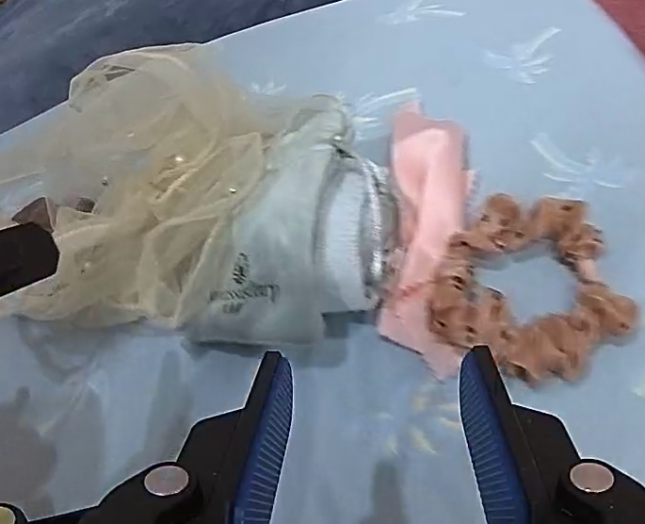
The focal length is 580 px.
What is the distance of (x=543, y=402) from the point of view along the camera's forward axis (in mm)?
183

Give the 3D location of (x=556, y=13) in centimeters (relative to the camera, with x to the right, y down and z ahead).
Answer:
(13.8, -14.7, 30.5)

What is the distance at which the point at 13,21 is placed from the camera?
72.0 centimetres

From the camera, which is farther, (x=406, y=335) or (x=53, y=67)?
(x=53, y=67)

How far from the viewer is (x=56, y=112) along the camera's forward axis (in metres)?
0.45

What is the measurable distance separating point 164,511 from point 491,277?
17.0cm

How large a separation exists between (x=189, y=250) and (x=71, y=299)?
0.07 m

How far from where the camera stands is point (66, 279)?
0.23 meters

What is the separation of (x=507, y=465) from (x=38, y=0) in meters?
0.90

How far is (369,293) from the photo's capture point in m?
0.22

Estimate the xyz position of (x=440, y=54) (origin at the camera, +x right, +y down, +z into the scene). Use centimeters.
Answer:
(6.6, -11.8, 31.2)

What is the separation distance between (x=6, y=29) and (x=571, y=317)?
83.1 centimetres

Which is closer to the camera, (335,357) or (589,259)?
(589,259)

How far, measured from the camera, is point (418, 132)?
25.3 cm

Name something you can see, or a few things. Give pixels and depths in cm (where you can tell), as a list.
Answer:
- grey-blue sock [297, 256]: 20.4 cm
- brown scrunchie [537, 299]: 20.6 cm
- net [146, 171]
- pink scrap [430, 181]: 23.8 cm

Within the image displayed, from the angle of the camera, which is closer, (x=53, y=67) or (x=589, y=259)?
(x=589, y=259)

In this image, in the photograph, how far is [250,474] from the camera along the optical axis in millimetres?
88

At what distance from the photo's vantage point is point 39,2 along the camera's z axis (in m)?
0.73
